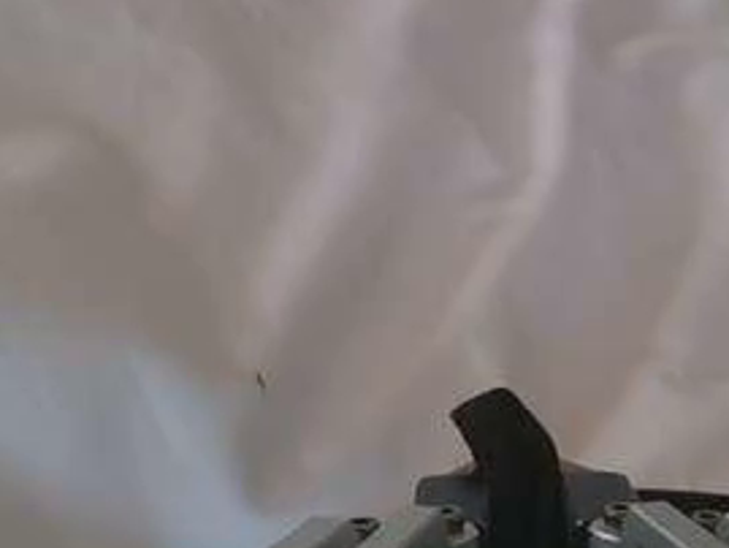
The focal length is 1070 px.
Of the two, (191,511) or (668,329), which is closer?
(191,511)

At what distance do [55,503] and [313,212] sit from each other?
0.125m

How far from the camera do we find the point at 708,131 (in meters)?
0.422

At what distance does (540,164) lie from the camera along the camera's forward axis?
357 mm

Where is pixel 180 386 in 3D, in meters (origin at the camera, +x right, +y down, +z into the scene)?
(-0.036, 0.022, 0.215)

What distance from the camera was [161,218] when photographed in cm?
25.4

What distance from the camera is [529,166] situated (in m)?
0.353

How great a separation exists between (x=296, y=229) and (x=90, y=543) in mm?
116

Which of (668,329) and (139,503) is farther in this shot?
(668,329)

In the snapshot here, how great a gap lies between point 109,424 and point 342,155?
139 mm

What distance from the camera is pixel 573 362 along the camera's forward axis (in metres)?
0.272

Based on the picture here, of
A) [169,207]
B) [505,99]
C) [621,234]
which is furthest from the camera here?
[505,99]

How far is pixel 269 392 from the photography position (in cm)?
22.8

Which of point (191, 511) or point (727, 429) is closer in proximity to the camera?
point (191, 511)

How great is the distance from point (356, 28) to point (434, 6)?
0.197ft

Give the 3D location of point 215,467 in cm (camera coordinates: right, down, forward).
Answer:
(-2.8, 3.6, 20.5)

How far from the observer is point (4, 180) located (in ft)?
0.767

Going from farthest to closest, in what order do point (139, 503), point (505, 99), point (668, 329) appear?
point (505, 99) > point (668, 329) > point (139, 503)

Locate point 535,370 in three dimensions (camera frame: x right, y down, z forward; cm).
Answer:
(4.3, 2.4, 26.4)

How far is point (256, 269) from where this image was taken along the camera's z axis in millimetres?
257

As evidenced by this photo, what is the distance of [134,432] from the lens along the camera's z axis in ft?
0.657

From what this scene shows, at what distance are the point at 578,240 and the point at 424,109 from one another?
7.3cm

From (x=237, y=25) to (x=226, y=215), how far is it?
0.106 meters
